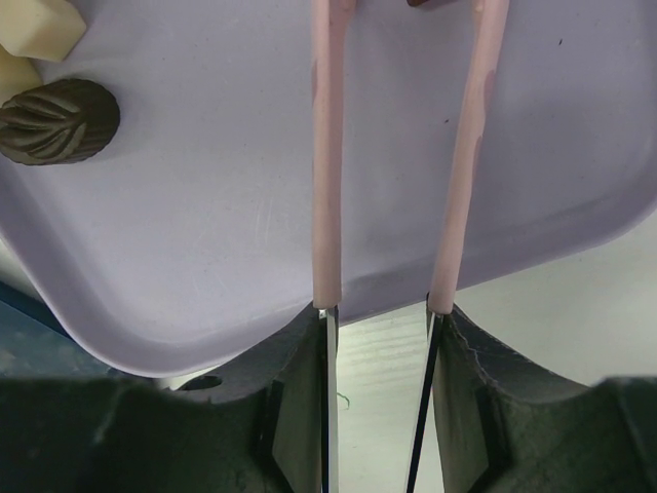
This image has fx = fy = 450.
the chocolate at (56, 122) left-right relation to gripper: left
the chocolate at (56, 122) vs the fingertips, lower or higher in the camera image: higher
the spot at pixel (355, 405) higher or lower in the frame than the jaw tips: lower
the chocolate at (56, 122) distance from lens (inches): 5
